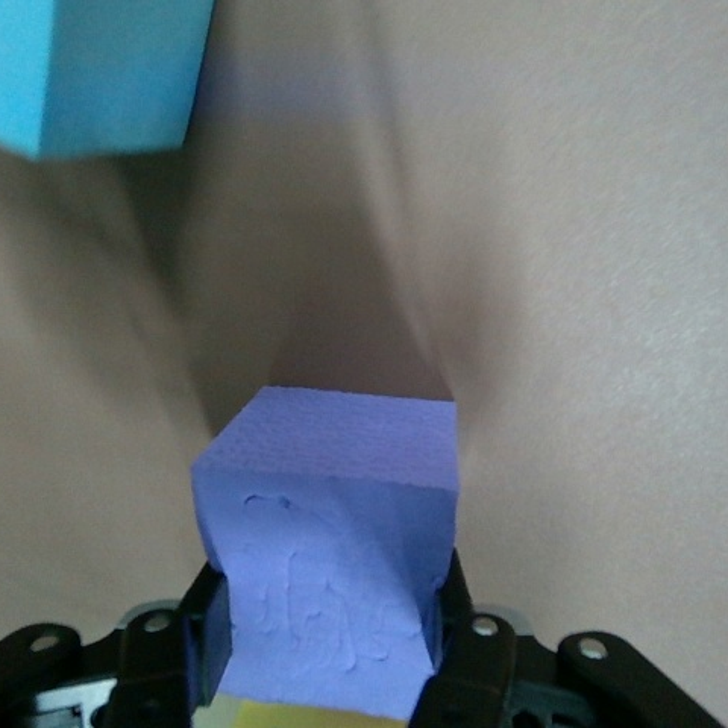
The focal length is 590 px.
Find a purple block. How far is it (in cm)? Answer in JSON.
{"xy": [326, 492], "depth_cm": 12.4}
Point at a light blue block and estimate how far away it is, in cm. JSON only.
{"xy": [40, 76], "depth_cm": 9.8}
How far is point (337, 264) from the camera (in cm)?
16.3
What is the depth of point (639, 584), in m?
0.19
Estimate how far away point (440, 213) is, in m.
0.15
